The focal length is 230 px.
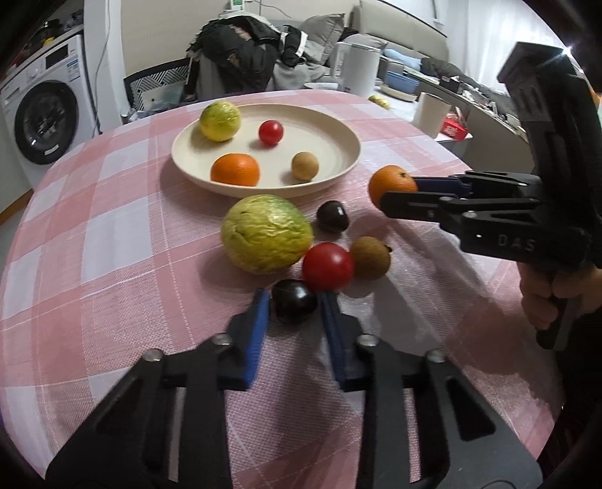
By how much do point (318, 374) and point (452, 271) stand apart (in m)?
0.137

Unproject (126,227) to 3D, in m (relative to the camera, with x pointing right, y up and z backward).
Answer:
(-0.147, 0.007, -0.164)

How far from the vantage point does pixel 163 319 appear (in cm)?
12.0

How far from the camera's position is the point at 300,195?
0.180 metres

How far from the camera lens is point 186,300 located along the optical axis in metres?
0.131

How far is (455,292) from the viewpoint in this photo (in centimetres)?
14.7

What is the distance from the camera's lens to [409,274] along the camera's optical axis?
6.15 inches

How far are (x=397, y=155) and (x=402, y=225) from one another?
0.136 meters

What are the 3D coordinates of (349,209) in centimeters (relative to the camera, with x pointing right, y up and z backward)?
(4.7, 2.2, -19.5)

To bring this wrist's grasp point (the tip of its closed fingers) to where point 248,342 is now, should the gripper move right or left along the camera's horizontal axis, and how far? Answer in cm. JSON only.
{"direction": "left", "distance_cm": 1.7}

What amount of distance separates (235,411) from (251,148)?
0.799 feet

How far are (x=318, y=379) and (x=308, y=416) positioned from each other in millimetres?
23

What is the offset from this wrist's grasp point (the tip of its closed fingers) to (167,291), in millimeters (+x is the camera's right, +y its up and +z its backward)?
(-84, -3, -3)

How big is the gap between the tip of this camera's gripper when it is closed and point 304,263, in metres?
0.020

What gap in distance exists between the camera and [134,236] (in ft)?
0.519

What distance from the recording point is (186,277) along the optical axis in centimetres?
14.2

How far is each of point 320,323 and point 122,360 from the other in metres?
0.128

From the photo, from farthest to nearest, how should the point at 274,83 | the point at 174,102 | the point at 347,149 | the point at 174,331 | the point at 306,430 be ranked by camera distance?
the point at 174,102 → the point at 274,83 → the point at 347,149 → the point at 174,331 → the point at 306,430

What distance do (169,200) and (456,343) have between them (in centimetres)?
26.2

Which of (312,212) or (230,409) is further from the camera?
(312,212)

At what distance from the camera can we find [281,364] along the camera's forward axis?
0.113 m

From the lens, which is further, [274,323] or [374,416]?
[274,323]

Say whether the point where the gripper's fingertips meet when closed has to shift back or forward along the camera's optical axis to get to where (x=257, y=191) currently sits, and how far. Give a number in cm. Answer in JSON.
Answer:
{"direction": "forward", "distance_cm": 3.2}

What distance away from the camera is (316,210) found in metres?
0.192

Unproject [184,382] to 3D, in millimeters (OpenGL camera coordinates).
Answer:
(-38, -51, -61)

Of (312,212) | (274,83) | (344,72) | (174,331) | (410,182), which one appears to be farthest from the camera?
(274,83)

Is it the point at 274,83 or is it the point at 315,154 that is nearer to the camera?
the point at 315,154
